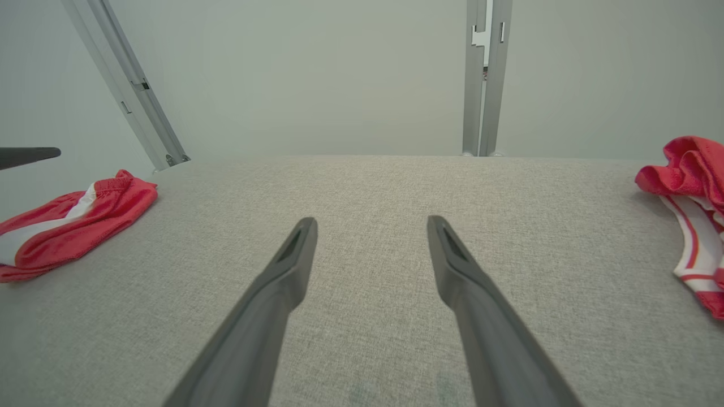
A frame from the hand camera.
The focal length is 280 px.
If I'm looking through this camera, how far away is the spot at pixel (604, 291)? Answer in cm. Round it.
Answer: 18 cm
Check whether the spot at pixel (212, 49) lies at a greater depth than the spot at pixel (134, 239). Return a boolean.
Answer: true
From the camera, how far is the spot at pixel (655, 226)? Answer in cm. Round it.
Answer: 22 cm
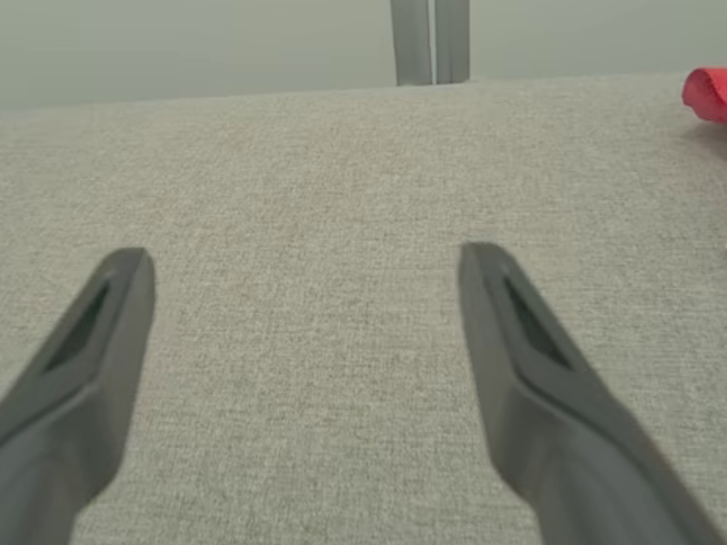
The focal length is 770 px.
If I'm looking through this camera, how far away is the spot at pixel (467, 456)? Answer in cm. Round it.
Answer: 24 cm
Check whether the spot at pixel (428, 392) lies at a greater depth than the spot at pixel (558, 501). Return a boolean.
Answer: true
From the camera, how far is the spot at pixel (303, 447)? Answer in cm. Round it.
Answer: 25 cm
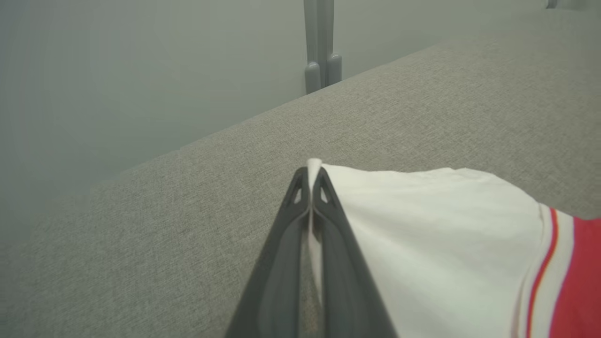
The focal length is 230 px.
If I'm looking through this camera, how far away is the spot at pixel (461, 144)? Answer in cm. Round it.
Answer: 19 cm
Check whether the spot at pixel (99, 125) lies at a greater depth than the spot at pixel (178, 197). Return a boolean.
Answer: true
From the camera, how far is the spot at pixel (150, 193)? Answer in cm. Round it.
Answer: 19 cm
